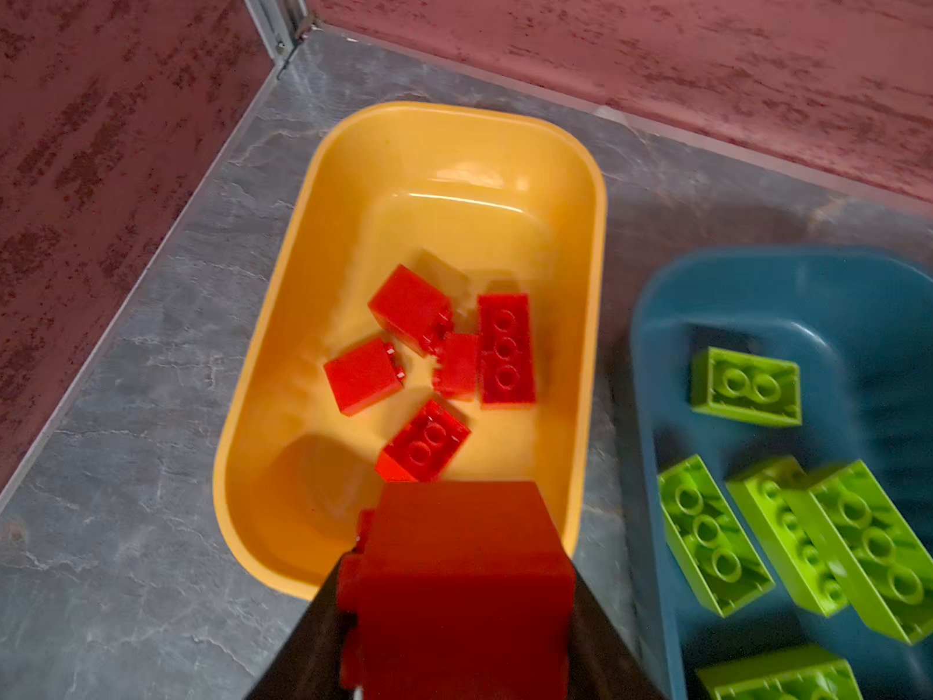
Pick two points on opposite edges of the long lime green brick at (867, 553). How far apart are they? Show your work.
Real span ≈ 3.8 cm
Endpoints: (836, 576), (907, 525)
Span in the image = √((907 − 836)² + (576 − 525)²) = 87 px
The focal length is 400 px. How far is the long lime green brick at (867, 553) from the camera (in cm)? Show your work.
Depth = focal length × real span / span in the image = 400 × 3.8 / 87 = 17.5 cm
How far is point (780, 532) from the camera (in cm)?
20.2
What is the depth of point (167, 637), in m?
0.219
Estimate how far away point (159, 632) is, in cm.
22.0
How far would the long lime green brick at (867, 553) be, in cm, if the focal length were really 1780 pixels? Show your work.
Depth = focal length × real span / span in the image = 1780 × 3.8 / 87 = 77.7 cm
